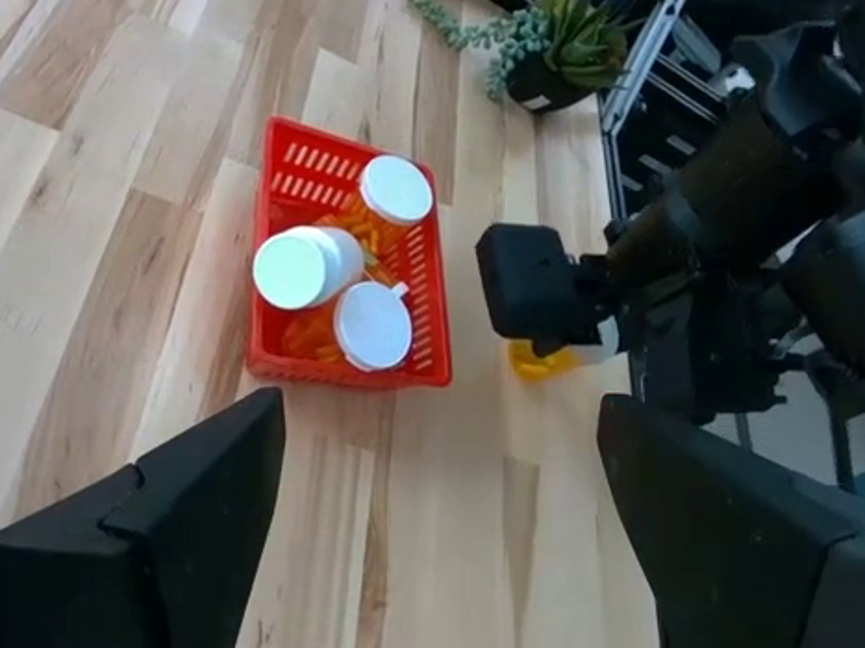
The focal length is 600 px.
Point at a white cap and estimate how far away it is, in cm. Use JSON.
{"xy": [395, 186], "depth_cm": 35.5}
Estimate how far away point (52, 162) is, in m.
0.331
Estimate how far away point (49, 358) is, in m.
0.291
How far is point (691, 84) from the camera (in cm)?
75.8
